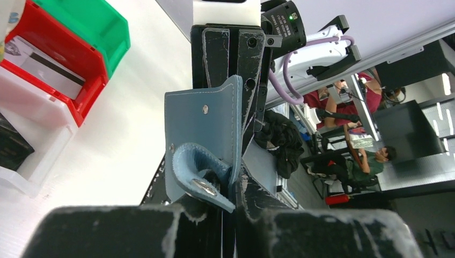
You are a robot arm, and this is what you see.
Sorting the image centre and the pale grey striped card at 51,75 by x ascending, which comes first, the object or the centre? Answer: The object
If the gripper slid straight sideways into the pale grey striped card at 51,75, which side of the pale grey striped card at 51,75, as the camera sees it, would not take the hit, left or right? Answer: Left
